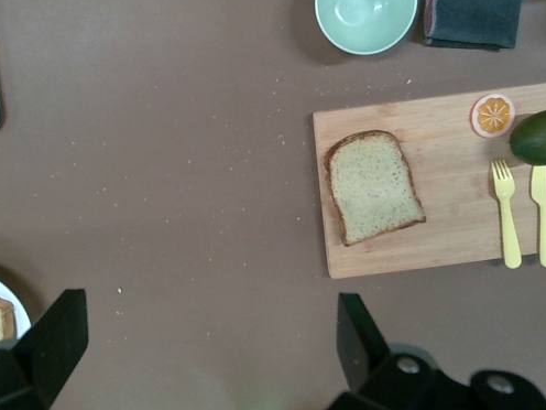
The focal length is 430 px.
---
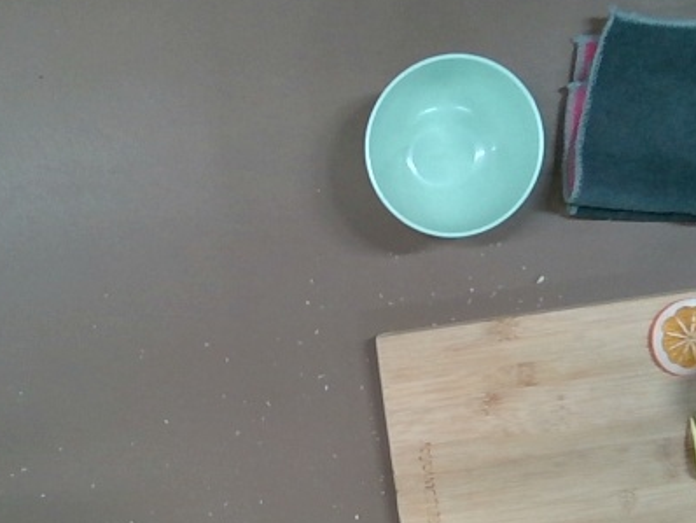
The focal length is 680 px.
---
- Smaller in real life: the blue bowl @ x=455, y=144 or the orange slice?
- the orange slice
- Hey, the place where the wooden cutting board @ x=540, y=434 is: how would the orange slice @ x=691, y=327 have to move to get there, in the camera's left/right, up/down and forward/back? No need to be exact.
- left by 0.11 m, down by 0.08 m, forward by 0.02 m
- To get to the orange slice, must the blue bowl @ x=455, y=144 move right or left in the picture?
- right
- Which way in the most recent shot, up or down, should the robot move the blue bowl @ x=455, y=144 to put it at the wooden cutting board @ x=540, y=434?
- down
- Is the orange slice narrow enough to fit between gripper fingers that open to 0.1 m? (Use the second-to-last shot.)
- yes
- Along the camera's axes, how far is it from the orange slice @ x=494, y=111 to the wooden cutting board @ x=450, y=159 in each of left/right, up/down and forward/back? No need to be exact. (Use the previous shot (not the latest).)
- left by 0.05 m, down by 0.06 m, forward by 0.02 m
